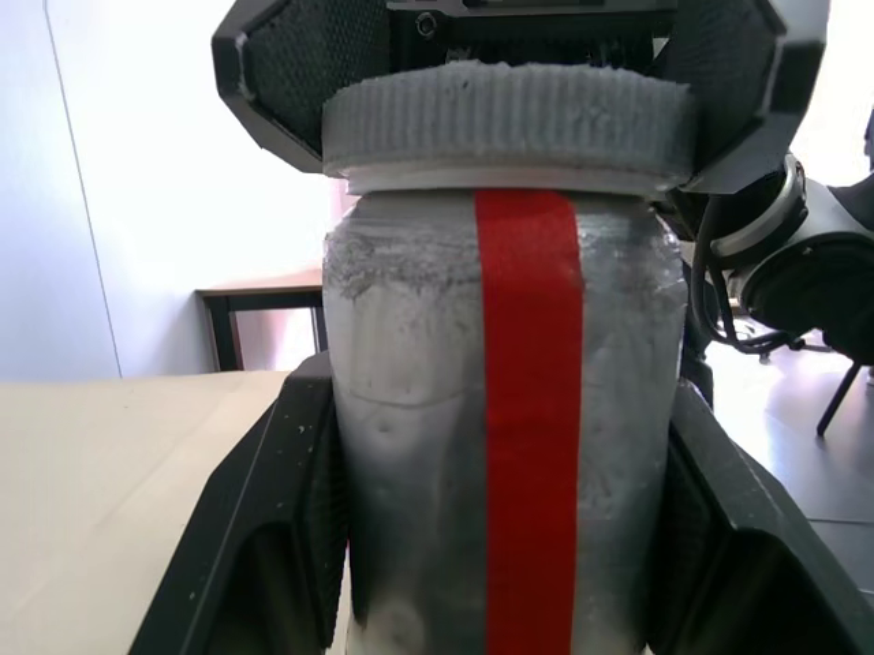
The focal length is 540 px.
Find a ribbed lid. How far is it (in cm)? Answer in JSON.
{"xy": [504, 122], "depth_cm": 5.6}
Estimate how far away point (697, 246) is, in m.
0.257
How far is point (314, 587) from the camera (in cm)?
6.3
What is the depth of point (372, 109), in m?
0.061
